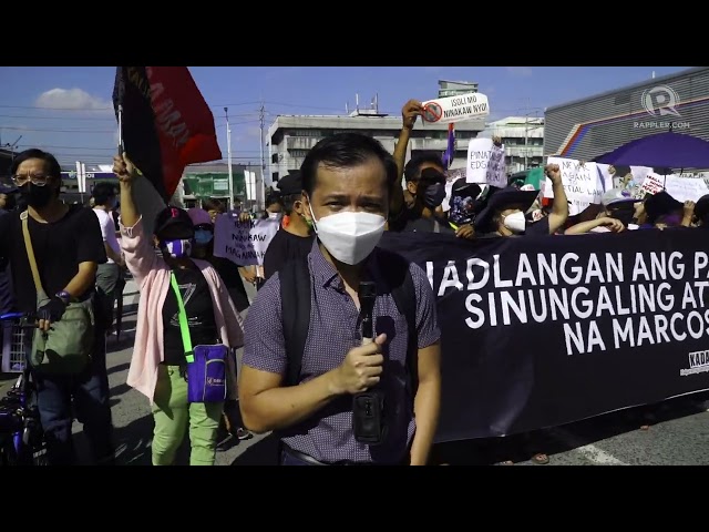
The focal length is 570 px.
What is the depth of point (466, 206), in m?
4.121
